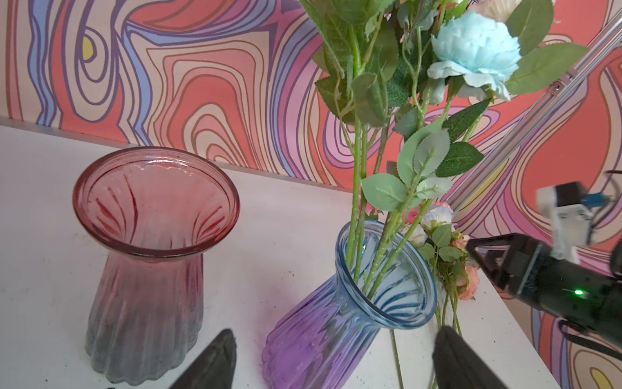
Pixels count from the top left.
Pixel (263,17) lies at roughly 17.9 inches from the camera.
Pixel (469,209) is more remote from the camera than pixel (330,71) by 24.8 inches.
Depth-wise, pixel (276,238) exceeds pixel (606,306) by 10.6 inches.
